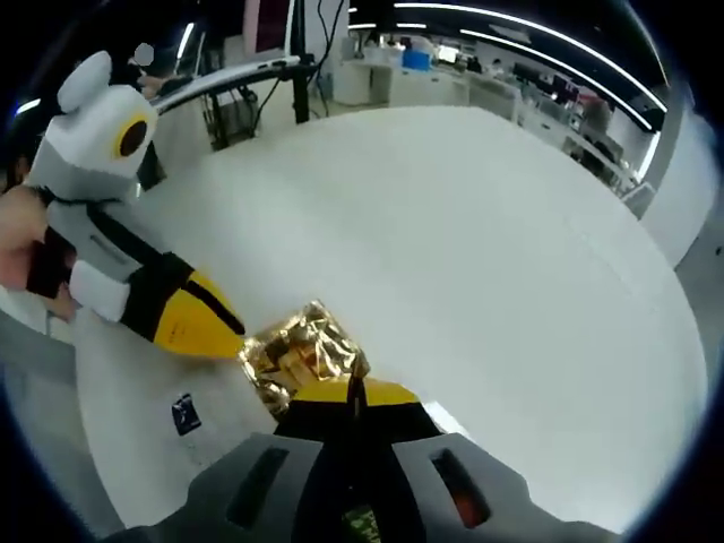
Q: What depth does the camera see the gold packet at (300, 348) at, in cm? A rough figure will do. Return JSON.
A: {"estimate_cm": 13}
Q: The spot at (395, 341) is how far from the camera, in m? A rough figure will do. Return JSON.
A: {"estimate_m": 0.14}
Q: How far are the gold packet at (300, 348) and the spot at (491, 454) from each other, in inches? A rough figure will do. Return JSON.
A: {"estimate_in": 5}
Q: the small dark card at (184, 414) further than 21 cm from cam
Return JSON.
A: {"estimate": false}
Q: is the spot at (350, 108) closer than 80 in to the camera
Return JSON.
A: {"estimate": false}
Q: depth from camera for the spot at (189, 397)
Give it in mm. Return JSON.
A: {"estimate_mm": 106}
